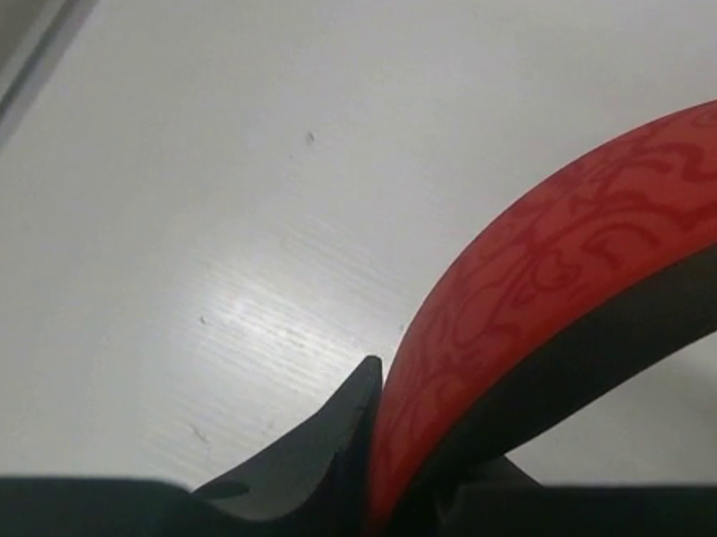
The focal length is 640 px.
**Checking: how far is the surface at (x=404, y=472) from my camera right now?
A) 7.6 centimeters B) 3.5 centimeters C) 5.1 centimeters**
A)

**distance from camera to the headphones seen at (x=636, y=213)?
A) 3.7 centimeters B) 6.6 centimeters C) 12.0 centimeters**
B)

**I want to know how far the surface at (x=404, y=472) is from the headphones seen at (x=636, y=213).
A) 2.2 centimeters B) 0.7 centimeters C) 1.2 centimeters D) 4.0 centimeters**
D)

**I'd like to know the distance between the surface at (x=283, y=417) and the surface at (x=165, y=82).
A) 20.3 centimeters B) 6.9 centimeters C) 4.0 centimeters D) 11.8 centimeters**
A)

